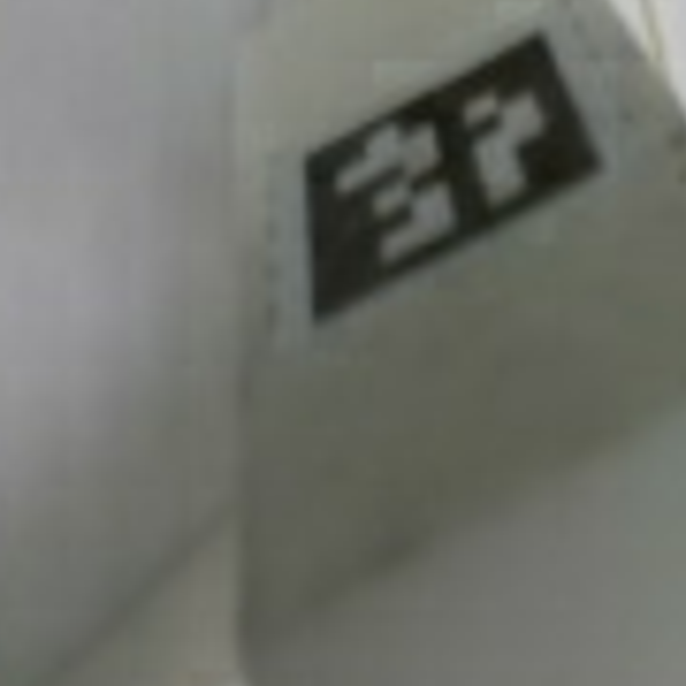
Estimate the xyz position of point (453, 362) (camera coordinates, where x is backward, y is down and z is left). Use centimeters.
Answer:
(-7.3, 0.1, -0.7)

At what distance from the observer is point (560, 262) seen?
0.069m

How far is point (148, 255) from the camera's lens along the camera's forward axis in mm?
157

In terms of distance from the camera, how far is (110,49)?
151mm

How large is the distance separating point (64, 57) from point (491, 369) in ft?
0.304

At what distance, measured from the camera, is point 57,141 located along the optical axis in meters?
0.154

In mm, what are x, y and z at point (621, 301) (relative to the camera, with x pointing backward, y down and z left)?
(-70, -1, -16)

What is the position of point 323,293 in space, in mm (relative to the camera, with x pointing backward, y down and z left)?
(-80, -2, 1)

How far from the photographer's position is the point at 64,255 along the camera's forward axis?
6.18 inches

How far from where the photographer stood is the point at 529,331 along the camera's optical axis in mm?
72

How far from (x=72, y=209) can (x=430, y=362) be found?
9.1cm

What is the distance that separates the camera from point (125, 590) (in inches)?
6.57

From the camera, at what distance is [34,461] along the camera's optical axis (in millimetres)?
162

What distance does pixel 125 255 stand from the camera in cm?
15.7
